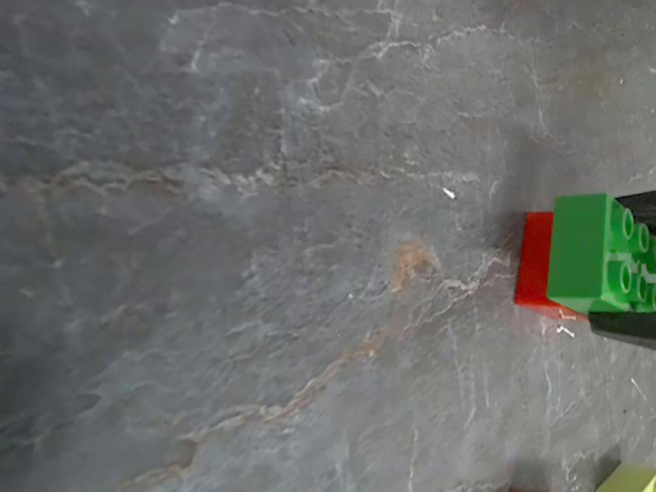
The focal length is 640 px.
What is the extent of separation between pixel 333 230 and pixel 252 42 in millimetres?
45

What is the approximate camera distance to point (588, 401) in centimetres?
26.1

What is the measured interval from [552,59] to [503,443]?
0.134 m

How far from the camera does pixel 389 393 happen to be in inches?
6.98

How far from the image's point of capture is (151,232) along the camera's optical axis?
134 millimetres

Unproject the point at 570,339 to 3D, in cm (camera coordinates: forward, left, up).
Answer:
(24.9, -9.6, -3.7)

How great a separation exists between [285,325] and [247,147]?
0.123 ft

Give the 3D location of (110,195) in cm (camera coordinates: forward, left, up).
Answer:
(12.9, 3.5, 0.9)

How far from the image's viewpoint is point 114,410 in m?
0.132

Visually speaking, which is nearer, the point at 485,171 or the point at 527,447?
the point at 485,171

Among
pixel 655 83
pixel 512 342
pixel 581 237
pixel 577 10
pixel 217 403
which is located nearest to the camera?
pixel 217 403

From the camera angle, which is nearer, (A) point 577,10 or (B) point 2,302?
(B) point 2,302

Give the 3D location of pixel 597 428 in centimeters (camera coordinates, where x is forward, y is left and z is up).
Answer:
(26.7, -11.5, -7.5)

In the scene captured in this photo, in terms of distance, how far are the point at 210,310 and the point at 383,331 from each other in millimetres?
49

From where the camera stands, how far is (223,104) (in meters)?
0.142

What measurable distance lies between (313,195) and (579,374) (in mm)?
154

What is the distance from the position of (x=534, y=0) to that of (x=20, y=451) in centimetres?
19.4

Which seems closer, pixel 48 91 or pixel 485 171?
pixel 48 91

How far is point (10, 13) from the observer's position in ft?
0.386

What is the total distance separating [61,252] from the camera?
125 mm

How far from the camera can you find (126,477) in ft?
0.439

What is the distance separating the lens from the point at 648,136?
0.311 meters

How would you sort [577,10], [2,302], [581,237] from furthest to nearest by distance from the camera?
[577,10] > [581,237] > [2,302]
